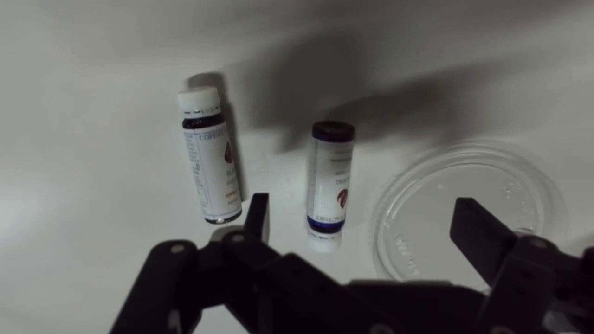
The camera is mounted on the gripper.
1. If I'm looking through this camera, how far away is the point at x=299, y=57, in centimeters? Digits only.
18.8
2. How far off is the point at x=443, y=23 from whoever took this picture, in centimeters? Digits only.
18.0
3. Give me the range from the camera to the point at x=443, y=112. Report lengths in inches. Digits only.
7.8
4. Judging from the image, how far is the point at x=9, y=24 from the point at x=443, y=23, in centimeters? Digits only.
23.3
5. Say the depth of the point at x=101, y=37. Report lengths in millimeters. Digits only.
186
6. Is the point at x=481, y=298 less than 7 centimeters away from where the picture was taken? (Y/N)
N.
